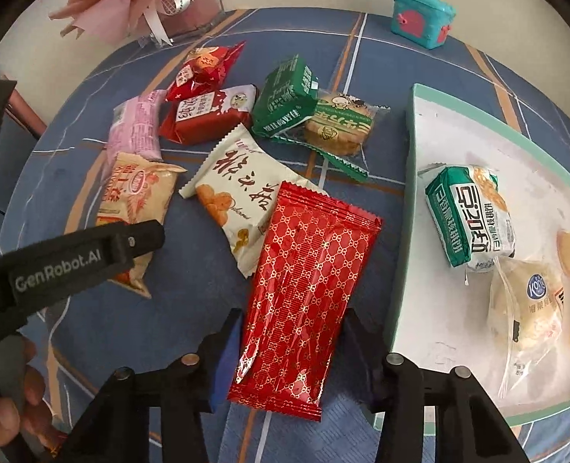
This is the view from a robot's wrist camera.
In the depth comparison of the spot at pixel (363, 303) and the spot at pixel (349, 162), the closer one is the spot at pixel (363, 303).
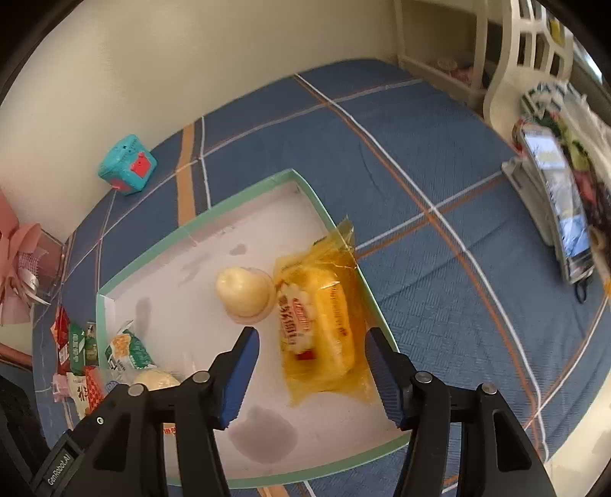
In the depth comparison of the spot at pixel (302, 211) and the spot at pixel (171, 101), the closer one is the spot at pixel (302, 211).
